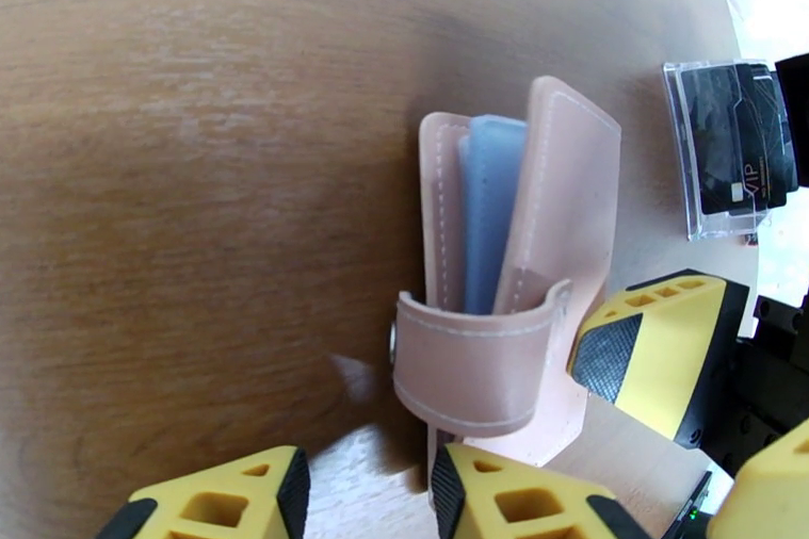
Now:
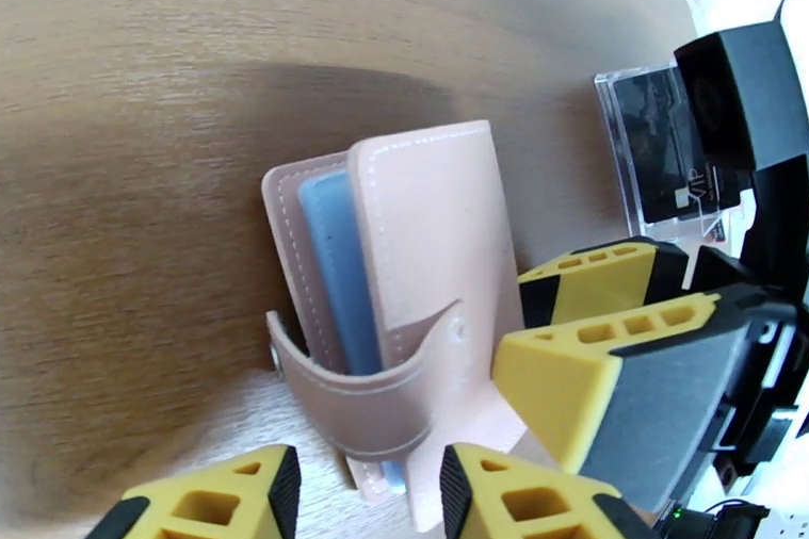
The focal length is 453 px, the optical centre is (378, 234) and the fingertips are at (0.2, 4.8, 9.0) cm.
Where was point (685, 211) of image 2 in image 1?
[739, 205]
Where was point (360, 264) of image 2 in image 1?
[507, 209]
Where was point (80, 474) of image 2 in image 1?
[140, 454]
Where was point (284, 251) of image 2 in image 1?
[429, 196]
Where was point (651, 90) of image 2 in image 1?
[714, 83]
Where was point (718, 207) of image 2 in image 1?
[767, 205]
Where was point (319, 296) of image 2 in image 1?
[454, 242]
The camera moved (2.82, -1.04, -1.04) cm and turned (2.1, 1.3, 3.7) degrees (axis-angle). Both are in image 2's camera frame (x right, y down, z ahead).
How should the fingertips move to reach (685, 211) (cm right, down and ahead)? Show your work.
Same point in image 1: (739, 205)
Lens distortion: too large to triangulate
Depth by eye ≈ 21.2 cm
Right of the camera ≈ 17.8 cm
Down from the camera ≈ -1.3 cm
Offset = (right, down, depth) - fingertips = (17.8, -1.3, 21.2) - (0.2, 4.8, 9.0) = (17.6, -6.1, 12.2) cm
Would the fingertips close on that exact spot? no
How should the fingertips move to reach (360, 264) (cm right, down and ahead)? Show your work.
Same point in image 1: (507, 209)
Lens distortion: small
Without the rotation = (507, 209) rotated by (-2.1, -1.3, -3.7) degrees = (494, 218)
Disparity in x = 494 - 360 = 134 px
Pixels from centre = 494 - 378 = 116 px
Depth = (focal length · move right - pixels from centre · move ahead) / disparity = (453 · 2.82 - 116 · (-1.04)) / 134 = (1277.46 - (-120.64)) / 134 = 1398.1 / 134 = 10.4 cm
Right of the camera = (x - centre x) · depth / focal length = (360 - 378) · 10.4 / 453 = -0.4 cm
Down from the camera = (y - centre y) · depth / focal length = (264 - 234) · 10.4 / 453 = 0.7 cm
Offset = (right, down, depth) - fingertips = (-0.4, 0.7, 10.4) - (0.2, 4.8, 9.0) = (-0.6, -4.1, 1.4) cm
Would the fingertips close on that exact spot? no
